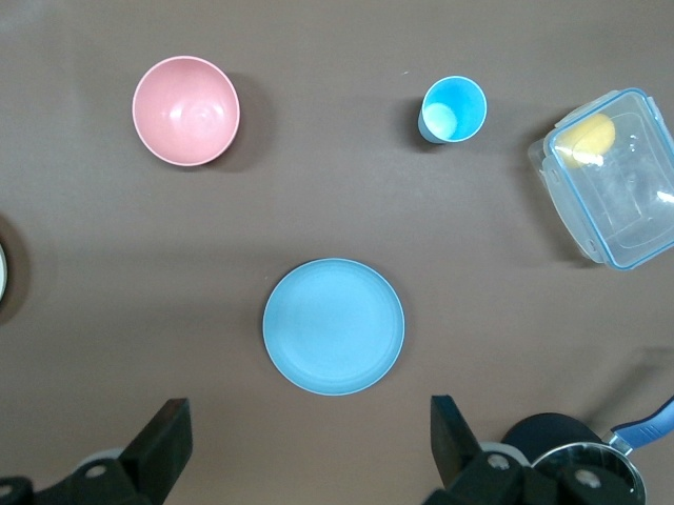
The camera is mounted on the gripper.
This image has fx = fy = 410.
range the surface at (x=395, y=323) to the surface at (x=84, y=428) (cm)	48.9
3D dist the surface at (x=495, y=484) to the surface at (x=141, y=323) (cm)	59.1
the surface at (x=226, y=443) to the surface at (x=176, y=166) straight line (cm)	41.3
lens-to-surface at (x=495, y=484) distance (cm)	9.5
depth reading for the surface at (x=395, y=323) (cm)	58.3
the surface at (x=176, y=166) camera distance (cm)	56.4
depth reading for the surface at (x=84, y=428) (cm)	60.4
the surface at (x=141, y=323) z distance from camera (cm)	58.8
